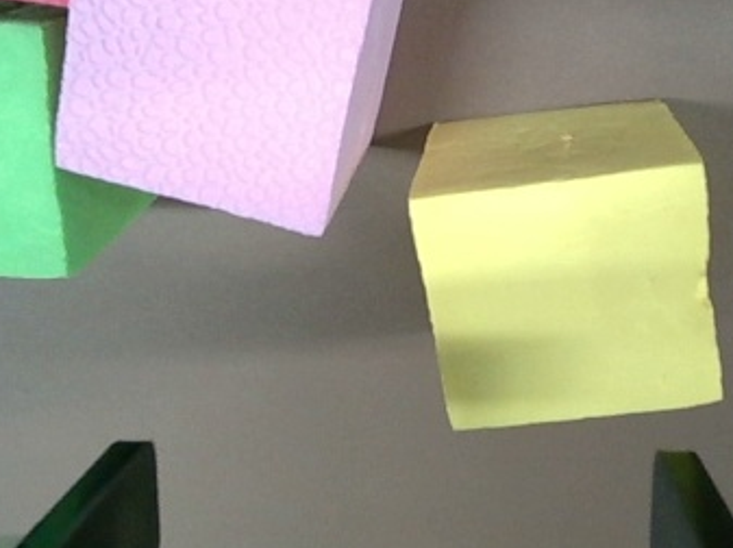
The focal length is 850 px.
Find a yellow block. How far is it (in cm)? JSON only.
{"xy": [562, 220], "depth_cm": 17.8}
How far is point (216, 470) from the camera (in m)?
0.281
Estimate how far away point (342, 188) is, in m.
0.193
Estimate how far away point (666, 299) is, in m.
0.183
